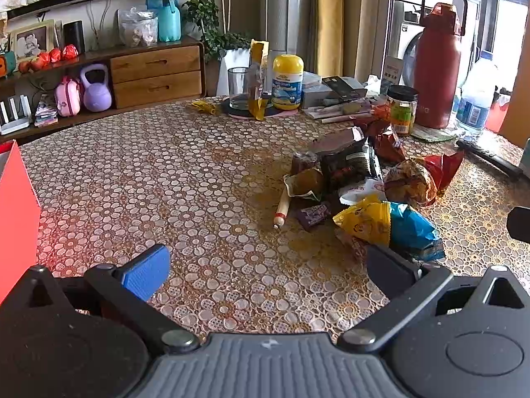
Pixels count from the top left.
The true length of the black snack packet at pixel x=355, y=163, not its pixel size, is 2.7 inches.
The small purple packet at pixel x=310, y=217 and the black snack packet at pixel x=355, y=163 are 3.1 inches apart.
